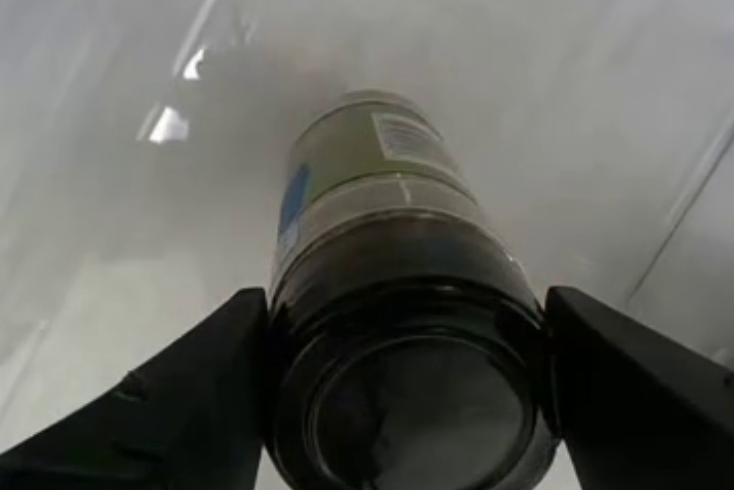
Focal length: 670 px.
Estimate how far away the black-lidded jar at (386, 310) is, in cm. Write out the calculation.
Real size: about 3.9 cm
Edges: (272, 310), (539, 310)
Apparent size = 539 - 272 = 267 px
Distance from the camera = focal length * real size / apparent size = 670 * 3.9 / 267 = 9.8 cm
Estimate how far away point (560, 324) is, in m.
0.097
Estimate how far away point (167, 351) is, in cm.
8.2
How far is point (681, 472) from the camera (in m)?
0.069
